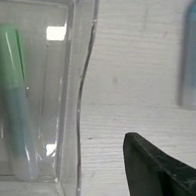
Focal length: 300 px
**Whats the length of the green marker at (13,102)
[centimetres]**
My estimate is 12.3 cm.

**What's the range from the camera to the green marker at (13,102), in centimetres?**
21.9 cm.

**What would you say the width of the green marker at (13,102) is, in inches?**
I'd say 0.7 in.

